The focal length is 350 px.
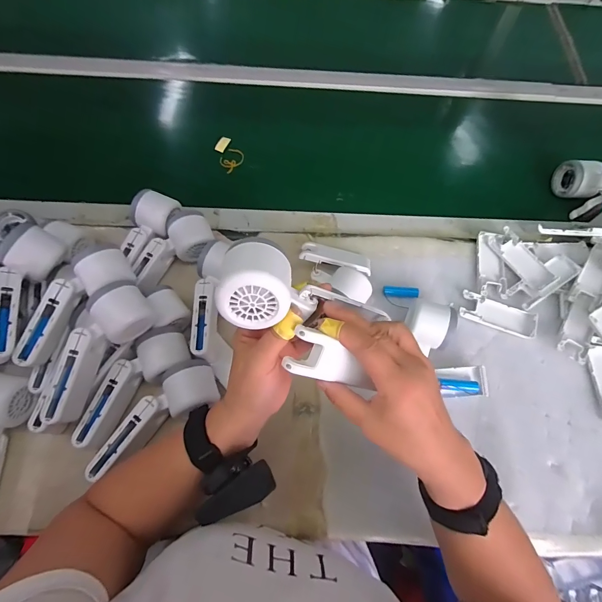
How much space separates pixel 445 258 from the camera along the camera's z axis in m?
0.54

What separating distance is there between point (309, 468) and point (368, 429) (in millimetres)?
182

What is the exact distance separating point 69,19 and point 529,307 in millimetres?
1370

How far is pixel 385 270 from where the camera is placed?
52.8 cm

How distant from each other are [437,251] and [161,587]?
19.97 inches

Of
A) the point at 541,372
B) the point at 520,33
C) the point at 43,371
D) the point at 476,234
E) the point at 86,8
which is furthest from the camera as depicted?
the point at 86,8

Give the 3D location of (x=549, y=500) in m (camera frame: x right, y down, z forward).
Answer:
(0.292, 0.234, 0.417)

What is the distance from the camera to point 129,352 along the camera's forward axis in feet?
1.43

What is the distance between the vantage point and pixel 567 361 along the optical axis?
0.48m

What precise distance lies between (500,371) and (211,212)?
0.47 metres

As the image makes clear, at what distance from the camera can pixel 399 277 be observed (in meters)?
0.52

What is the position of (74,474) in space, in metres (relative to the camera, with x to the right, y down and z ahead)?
(-0.262, 0.201, 0.411)

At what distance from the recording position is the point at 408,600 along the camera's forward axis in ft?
1.94

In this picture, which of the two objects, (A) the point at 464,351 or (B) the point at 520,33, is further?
(B) the point at 520,33

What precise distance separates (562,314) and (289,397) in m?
0.40

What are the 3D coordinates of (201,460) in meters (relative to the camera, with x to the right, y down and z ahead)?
(-0.088, 0.141, 0.314)

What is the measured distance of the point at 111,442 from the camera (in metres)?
0.39

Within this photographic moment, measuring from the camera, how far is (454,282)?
51.9cm

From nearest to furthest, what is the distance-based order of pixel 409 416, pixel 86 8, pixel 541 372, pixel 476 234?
pixel 409 416, pixel 541 372, pixel 476 234, pixel 86 8

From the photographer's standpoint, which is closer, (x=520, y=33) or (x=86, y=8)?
(x=520, y=33)

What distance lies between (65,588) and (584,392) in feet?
1.91

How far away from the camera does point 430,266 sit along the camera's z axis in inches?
20.96

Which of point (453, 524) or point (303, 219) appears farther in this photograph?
point (303, 219)
